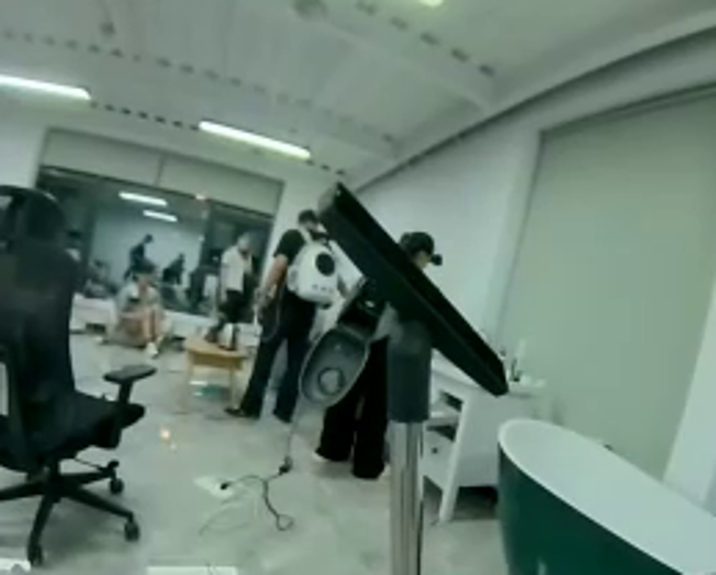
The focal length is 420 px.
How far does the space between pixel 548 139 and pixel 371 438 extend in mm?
2432

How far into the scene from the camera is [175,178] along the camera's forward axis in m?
5.267

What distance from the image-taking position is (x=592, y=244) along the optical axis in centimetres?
222.5

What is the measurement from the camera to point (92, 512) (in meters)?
1.468

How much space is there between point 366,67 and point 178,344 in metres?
3.477

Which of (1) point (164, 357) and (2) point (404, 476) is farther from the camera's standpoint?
(1) point (164, 357)

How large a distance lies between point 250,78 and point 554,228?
3230 millimetres

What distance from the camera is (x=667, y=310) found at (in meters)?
1.659

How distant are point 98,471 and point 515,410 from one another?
78.17 inches

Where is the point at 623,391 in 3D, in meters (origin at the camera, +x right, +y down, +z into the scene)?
(1.323, 0.491, 1.765)

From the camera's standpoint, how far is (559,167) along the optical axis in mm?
2665

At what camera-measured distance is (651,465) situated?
59.05 inches

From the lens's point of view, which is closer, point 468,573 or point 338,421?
point 468,573

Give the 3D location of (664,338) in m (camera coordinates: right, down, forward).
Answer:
(1.446, 0.194, 1.632)

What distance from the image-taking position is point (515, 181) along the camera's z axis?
2862mm

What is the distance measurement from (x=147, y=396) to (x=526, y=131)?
11.298 ft

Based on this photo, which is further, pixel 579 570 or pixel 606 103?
pixel 606 103

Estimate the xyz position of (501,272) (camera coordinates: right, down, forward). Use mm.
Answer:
(999, -130, 2851)

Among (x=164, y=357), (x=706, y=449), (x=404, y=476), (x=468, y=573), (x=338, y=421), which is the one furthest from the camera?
(x=164, y=357)

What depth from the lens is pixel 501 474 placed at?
125.3 centimetres

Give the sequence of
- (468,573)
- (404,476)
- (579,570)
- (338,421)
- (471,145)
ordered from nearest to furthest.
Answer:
1. (404,476)
2. (579,570)
3. (468,573)
4. (338,421)
5. (471,145)

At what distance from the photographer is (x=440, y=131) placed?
3851mm

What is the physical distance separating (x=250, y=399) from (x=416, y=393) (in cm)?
300.4
